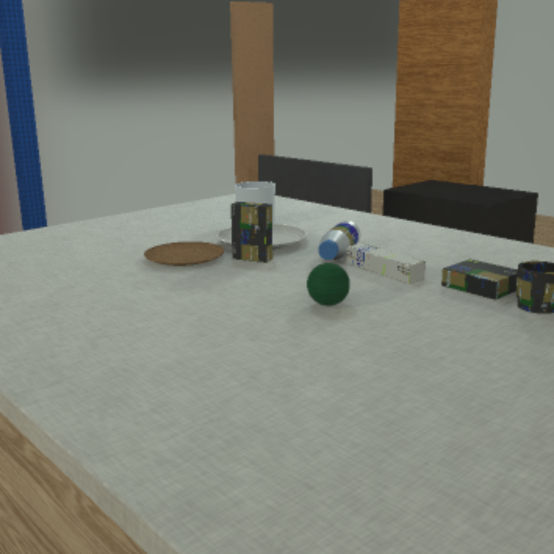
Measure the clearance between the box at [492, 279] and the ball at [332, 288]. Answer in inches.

~6.0 in

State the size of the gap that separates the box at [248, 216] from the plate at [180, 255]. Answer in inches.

~0.6 in

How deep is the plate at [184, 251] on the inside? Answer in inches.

~0.3 in

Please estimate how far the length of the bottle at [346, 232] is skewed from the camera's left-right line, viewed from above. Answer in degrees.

~69 degrees

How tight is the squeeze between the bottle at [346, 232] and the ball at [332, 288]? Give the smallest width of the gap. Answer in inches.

~6.0 in

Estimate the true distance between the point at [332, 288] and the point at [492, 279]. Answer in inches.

~8.7 in

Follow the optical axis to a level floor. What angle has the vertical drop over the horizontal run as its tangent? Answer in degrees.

~18 degrees

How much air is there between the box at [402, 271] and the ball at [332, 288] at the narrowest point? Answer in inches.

~4.7 in

